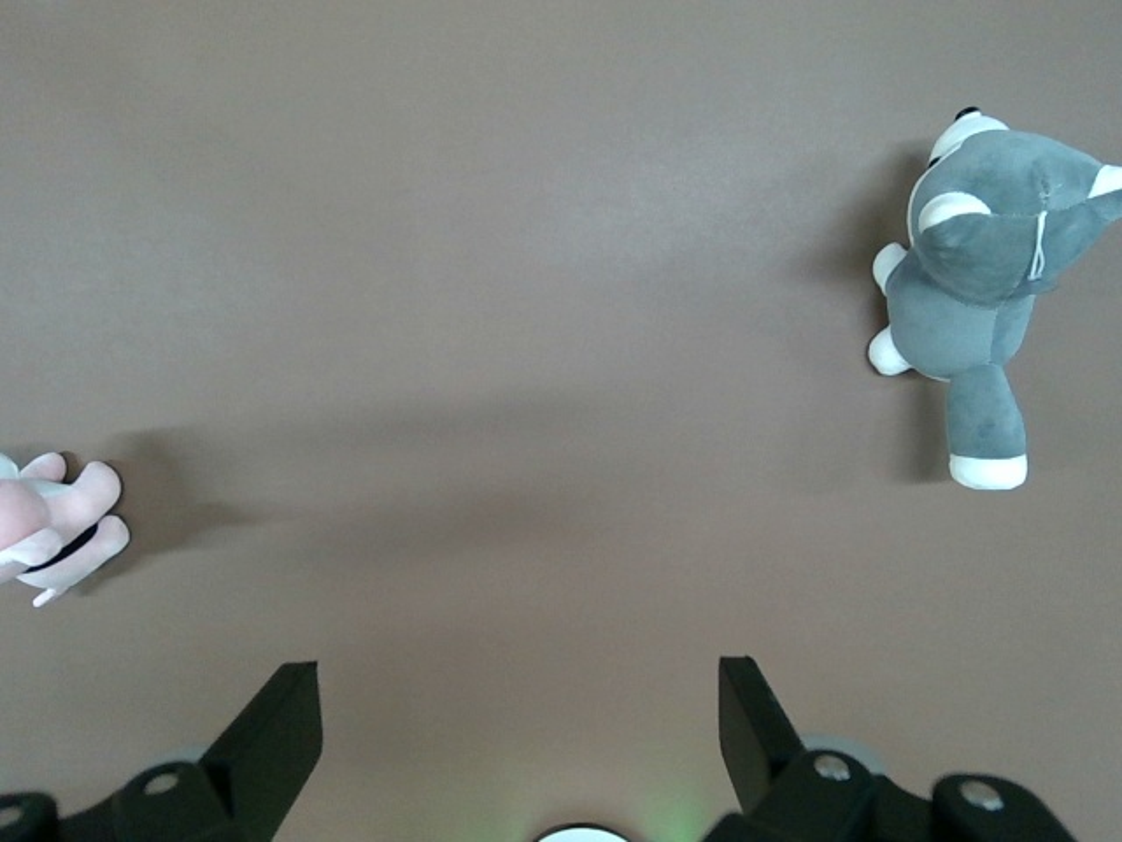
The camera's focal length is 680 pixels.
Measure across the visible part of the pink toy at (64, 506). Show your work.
Real span ≈ 12.2 cm
Edge pixels: (64, 460), (64, 592)
Span in pixels = 592 - 460 = 132 px
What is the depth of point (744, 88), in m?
0.56
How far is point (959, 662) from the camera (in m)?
0.65
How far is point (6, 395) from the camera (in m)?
0.63
